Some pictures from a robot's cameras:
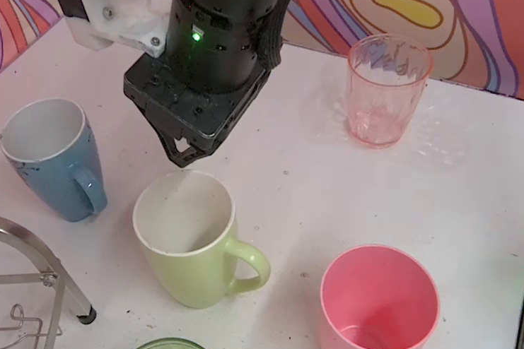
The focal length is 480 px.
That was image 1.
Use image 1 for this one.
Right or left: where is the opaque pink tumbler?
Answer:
Right.
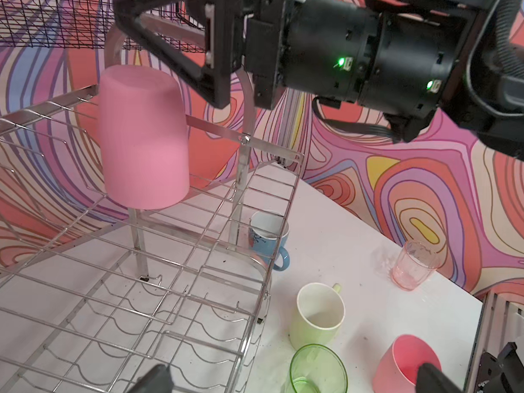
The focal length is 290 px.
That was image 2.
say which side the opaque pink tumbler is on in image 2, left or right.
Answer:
Left.
